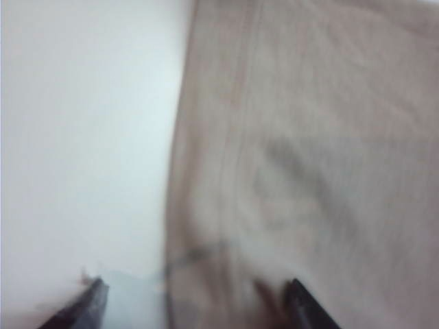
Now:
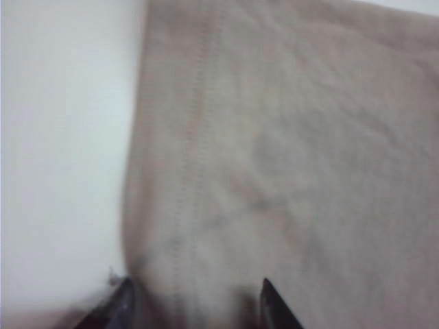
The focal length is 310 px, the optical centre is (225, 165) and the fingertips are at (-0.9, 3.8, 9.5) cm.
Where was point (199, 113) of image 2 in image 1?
[242, 80]
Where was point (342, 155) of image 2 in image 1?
[371, 131]
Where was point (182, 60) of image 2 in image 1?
[228, 31]
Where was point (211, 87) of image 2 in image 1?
[253, 57]
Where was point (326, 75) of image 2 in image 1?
[356, 54]
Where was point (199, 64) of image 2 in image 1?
[243, 35]
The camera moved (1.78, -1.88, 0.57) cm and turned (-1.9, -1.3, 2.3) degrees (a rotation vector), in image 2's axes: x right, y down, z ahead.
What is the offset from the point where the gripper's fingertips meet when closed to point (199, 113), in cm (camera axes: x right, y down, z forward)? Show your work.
Match in image 1: (242, 80)
Lens distortion: small
Without the rotation = (242, 80) rotated by (1.9, 1.3, -2.3) degrees = (246, 68)
Shift in x = 246 − 199 = 47 px
Pixels from centre = 246 − 225 = 21 px
Depth = (focal length × move right − pixels from centre × move ahead) / shift = (310 × 1.78 − 21 × 0.57) / 47 = (551.8 − 11.97) / 47 = 539.83 / 47 = 11.5 cm
Right of the camera = (x − centre x) × depth / focal length = (199 − 225) × 11.5 / 310 = -1.0 cm
Down from the camera = (y − centre y) × depth / focal length = (113 − 165) × 11.5 / 310 = -1.9 cm
From the fingertips = (right, down, depth) − fingertips = (-1.0, -1.9, 11.5) − (-0.9, 3.8, 9.5) = (-0.1, -5.7, 2.0) cm
Between the fingers? no
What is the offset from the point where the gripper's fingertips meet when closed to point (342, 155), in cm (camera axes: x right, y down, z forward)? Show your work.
Match in image 1: (371, 131)
Lens distortion: small
Without the rotation = (371, 131) rotated by (1.9, 1.3, -2.3) degrees = (379, 114)
Shift in y = 114 − 155 = -41 px
Pixels from centre = 114 − 165 = -51 px
Depth = (focal length × move down − pixels from centre × move ahead) / shift = (310 × (-1.88) − (-51) × 0.57) / (-41) = (-582.8 − (-29.07)) / (-41) = -553.73 / (-41) = 13.5 cm
Right of the camera = (x − centre x) × depth / focal length = (342 − 225) × 13.5 / 310 = 5.1 cm
Down from the camera = (y − centre y) × depth / focal length = (155 − 165) × 13.5 / 310 = -0.4 cm
From the fingertips = (right, down, depth) − fingertips = (5.1, -0.4, 13.5) − (-0.9, 3.8, 9.5) = (6.0, -4.2, 4.0) cm
Between the fingers? no
